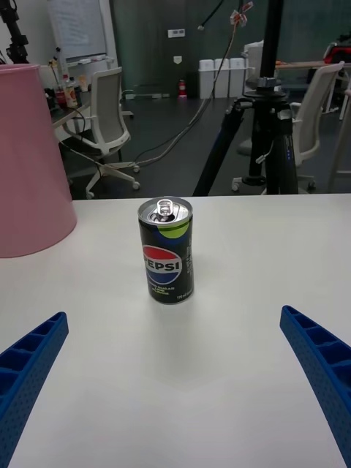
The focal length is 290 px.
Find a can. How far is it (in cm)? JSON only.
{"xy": [165, 248], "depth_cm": 26.6}
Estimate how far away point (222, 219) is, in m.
0.450
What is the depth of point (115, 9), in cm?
565.1
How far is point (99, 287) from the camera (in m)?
0.338
